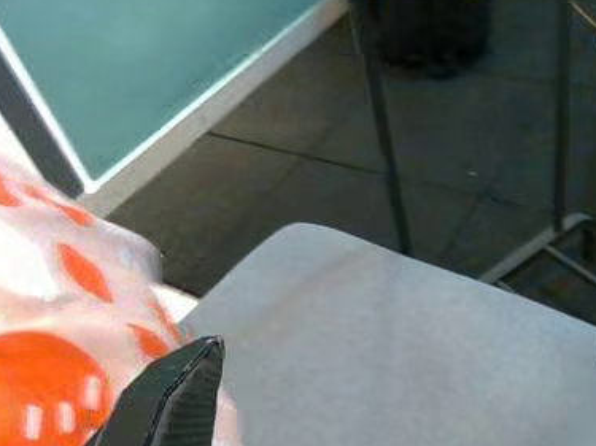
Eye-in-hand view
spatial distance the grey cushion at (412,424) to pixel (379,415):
3.1 cm
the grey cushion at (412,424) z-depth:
54.7 cm
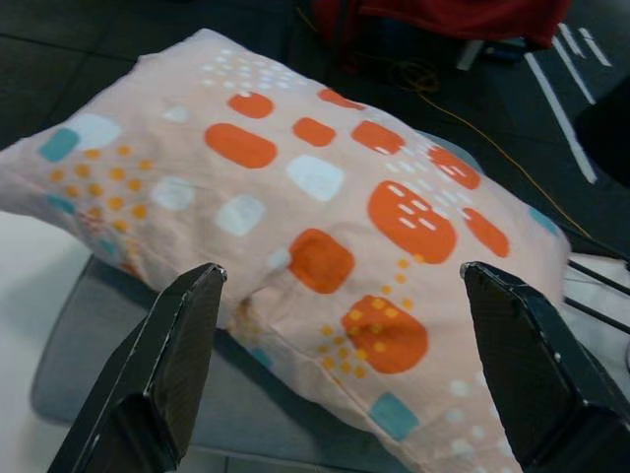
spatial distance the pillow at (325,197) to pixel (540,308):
32.6 cm
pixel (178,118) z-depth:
43.9 cm
